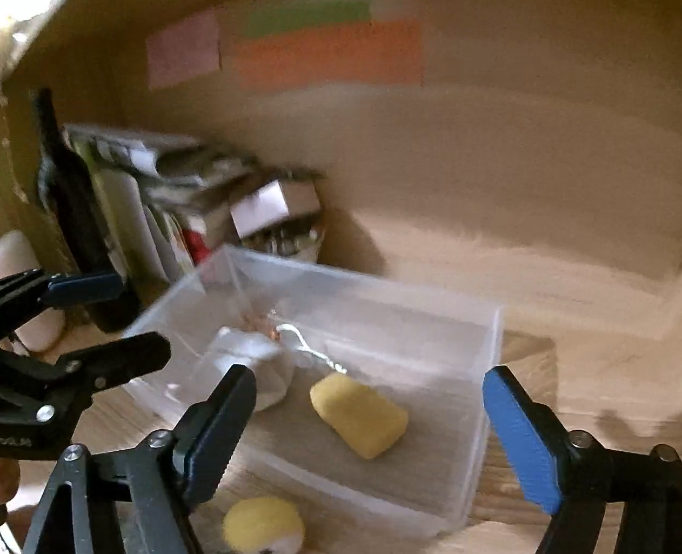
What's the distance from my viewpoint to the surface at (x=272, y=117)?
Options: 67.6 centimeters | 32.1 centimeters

32.1 centimeters

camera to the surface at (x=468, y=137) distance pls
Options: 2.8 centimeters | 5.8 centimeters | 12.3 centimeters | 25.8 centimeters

25.8 centimeters

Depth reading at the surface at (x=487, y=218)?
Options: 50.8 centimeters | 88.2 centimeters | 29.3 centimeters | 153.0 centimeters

29.3 centimeters

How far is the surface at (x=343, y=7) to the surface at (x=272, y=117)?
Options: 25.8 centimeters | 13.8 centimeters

13.8 centimeters

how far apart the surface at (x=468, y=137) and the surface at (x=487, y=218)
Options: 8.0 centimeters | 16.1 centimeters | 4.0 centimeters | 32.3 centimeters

8.0 centimeters

